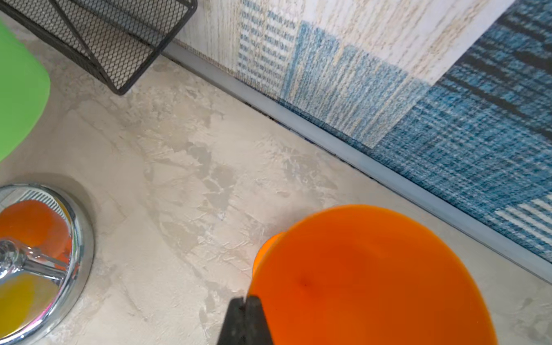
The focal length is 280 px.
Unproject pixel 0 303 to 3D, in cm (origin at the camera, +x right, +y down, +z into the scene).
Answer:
(-24.3, 10.8, 21.9)

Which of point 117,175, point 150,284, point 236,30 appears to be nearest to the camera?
point 150,284

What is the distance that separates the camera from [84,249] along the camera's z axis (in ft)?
0.814

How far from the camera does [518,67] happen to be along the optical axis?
0.216 m

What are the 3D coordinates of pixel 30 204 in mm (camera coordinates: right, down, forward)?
(-244, 30, 247)

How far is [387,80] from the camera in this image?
0.274 m

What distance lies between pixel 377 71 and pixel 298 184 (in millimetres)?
132

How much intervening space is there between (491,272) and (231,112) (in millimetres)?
323

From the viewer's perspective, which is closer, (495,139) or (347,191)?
(495,139)

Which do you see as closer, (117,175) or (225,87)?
(117,175)

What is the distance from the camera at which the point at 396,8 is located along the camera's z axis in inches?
8.67

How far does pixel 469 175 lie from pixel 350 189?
0.120m

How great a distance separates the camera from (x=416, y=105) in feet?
0.918

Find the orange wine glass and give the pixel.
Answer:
(364, 321)

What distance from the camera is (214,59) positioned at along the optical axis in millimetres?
370

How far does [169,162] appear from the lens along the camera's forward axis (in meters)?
0.305

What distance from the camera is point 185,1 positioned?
27.2 cm

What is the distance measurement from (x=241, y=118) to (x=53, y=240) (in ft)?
0.753
